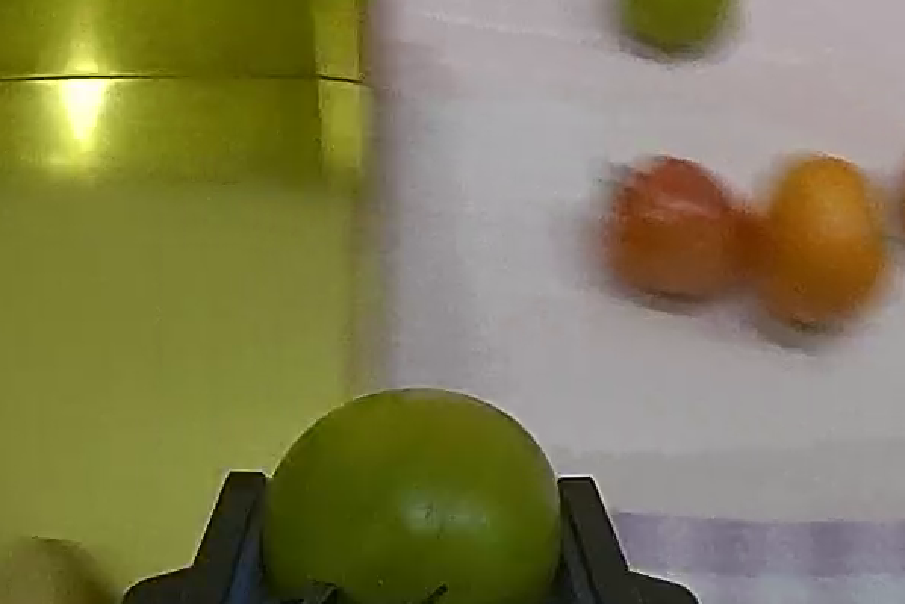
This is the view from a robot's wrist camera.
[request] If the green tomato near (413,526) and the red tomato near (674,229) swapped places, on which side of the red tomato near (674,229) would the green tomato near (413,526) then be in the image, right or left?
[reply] right
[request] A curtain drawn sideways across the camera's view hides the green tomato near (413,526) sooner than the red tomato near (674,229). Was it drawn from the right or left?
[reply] left
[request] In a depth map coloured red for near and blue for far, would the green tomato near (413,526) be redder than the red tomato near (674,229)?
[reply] yes
